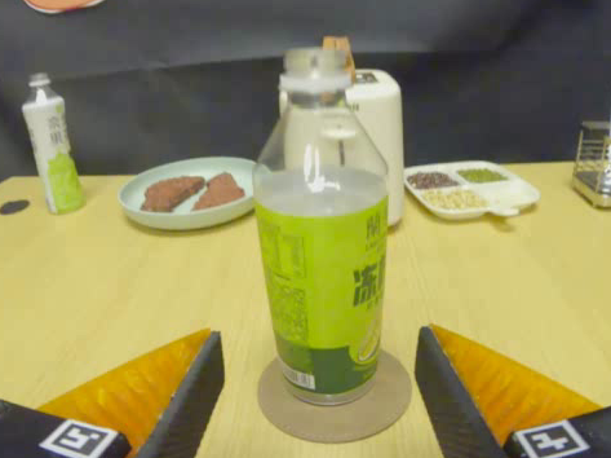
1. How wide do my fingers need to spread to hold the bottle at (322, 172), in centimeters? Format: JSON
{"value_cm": 5.2}
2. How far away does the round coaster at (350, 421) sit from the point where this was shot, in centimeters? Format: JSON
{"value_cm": 18.3}
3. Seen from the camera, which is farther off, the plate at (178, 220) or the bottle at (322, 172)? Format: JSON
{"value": "plate"}
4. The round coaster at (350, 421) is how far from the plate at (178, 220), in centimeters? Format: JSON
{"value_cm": 30.8}
